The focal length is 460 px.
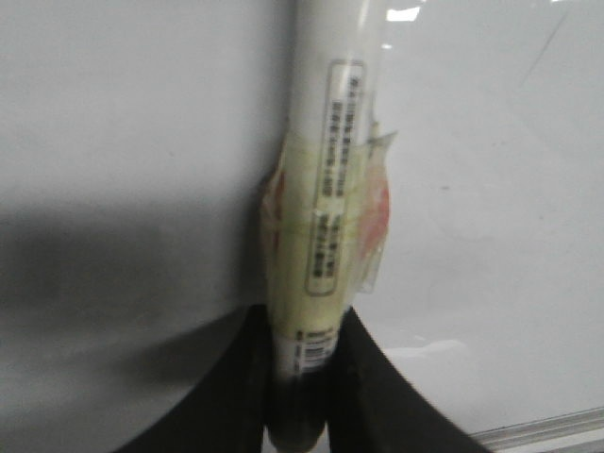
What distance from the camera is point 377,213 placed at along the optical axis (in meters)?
0.101

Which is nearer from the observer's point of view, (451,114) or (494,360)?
(451,114)

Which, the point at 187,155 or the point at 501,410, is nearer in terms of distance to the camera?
the point at 187,155

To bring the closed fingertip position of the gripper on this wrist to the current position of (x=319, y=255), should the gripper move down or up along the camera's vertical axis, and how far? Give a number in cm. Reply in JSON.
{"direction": "up", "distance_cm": 2.4}

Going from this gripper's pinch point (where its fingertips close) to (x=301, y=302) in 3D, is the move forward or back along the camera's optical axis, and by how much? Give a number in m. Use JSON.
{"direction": "back", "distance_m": 0.023}

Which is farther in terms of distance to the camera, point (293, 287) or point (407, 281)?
point (407, 281)

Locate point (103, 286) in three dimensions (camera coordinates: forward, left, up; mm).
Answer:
(112, 48, -19)

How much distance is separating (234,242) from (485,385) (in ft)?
0.315

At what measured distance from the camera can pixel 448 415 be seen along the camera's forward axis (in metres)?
0.153

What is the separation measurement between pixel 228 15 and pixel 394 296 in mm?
81

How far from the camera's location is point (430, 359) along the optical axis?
14.0 centimetres

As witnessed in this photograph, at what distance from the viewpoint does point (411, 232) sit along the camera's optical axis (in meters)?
0.118

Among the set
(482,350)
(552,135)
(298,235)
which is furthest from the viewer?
(482,350)

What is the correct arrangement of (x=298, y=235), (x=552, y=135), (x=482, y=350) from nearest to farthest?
(x=298, y=235), (x=552, y=135), (x=482, y=350)

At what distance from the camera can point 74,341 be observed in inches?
4.66

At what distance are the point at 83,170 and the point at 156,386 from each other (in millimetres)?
64

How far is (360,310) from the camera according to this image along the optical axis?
12.7 cm

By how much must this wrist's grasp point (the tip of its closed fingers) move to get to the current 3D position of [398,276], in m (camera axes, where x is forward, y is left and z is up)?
(0.007, -0.026, 0.015)

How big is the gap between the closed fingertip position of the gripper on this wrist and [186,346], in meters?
0.032

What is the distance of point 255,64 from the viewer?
9.6cm

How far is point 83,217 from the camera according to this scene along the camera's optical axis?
105 mm

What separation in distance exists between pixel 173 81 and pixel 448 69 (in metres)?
0.058

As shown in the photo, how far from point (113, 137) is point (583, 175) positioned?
11.2cm

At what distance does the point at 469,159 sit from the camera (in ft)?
0.365

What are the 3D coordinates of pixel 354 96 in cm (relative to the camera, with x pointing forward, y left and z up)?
(7.8, -0.9, 1.9)

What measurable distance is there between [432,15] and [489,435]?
138mm

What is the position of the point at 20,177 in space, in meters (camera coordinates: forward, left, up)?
(0.099, 0.060, 0.006)
